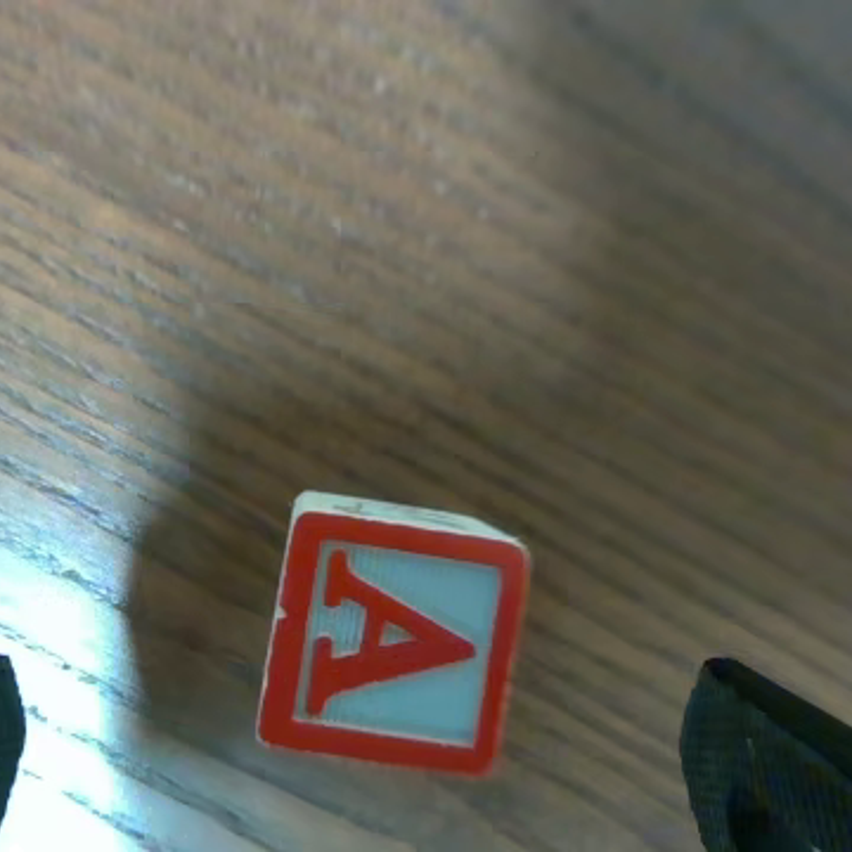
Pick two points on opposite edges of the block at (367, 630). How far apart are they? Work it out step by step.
Physical size: about 2.9 cm
Edges: (274, 614), (512, 655)
Apparent size = sqrt((512 - 274)^2 + (655 - 614)^2) = 242 px
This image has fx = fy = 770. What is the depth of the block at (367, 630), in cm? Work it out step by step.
Depth = focal length * physical size / apparent size = 770 * 2.9 / 242 = 9.2 cm
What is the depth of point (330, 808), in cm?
12.2
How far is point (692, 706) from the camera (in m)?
0.10
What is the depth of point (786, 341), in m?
0.13
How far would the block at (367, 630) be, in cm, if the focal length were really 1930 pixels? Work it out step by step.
Depth = focal length * physical size / apparent size = 1930 * 2.9 / 242 = 23.1 cm
